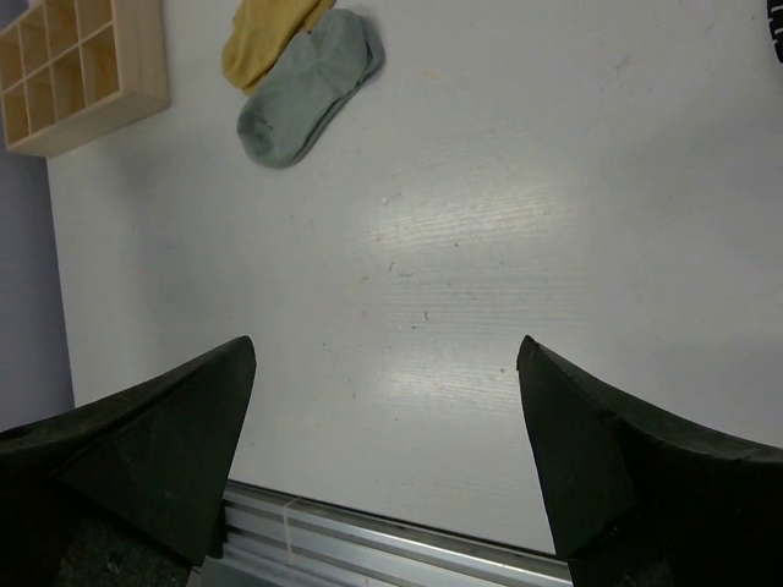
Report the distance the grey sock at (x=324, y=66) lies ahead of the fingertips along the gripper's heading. 329 millimeters from the fingertips.
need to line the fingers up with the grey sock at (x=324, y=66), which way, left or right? Left, that's it.
